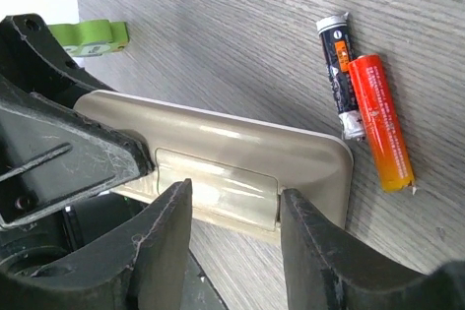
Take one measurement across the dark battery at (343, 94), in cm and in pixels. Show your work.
Physical size ≈ 4.1 cm
Edges: (330, 17), (351, 139)
Apparent size = √((351 − 330)² + (139 − 17)²) = 124 px
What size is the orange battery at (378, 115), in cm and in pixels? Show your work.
Physical size ≈ 4.3 cm
Edges: (362, 56), (399, 189)
Apparent size = √((399 − 362)² + (189 − 56)²) = 138 px
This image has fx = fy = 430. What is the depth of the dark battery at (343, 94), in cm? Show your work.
Depth = focal length × physical size / apparent size = 430 × 4.1 / 124 = 14.2 cm
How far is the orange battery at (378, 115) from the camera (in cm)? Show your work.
Depth = focal length × physical size / apparent size = 430 × 4.3 / 138 = 13.4 cm
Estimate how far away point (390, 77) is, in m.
0.14
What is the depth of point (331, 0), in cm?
15.0
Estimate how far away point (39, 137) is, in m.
0.19
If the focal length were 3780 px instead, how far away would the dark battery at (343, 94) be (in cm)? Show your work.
Depth = focal length × physical size / apparent size = 3780 × 4.1 / 124 = 125.0 cm
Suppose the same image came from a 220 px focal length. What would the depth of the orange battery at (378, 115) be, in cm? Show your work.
Depth = focal length × physical size / apparent size = 220 × 4.3 / 138 = 6.9 cm
